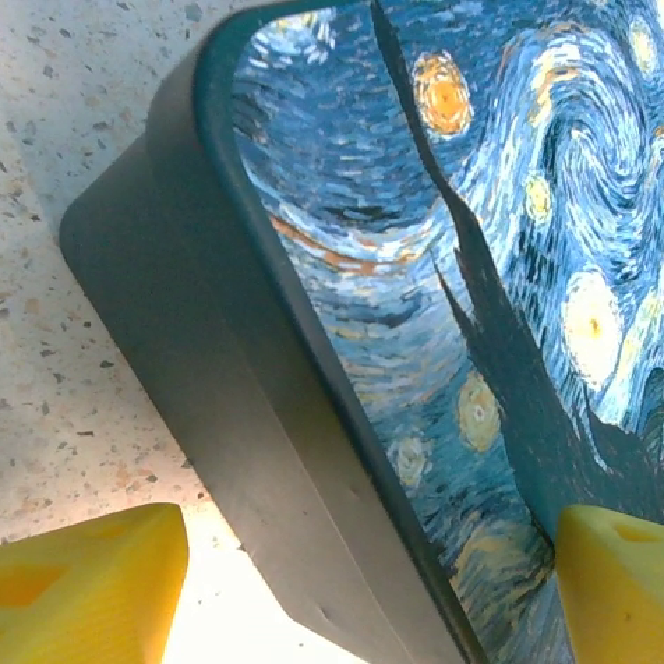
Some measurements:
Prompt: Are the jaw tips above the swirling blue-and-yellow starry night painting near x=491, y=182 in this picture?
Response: no

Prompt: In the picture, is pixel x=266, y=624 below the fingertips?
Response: yes

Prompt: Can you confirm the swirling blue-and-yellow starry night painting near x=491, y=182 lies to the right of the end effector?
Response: yes

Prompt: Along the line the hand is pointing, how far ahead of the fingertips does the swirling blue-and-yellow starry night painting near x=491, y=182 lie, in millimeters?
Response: 22

